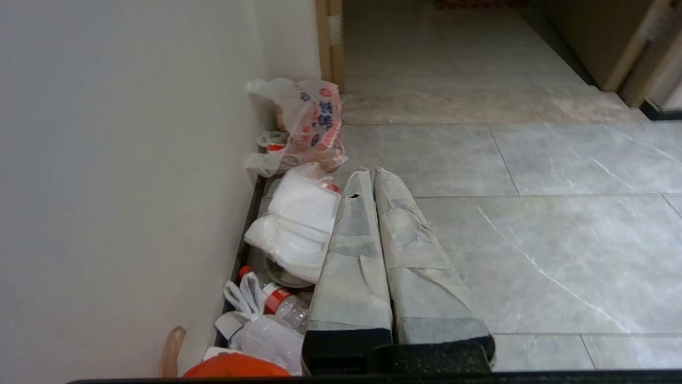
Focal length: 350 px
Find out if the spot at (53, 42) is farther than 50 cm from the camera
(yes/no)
no
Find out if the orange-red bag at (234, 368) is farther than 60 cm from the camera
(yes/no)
no
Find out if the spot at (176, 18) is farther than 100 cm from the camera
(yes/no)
no
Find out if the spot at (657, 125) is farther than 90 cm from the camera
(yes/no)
yes
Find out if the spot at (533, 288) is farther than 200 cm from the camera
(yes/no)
no
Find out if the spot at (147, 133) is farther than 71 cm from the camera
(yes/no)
no
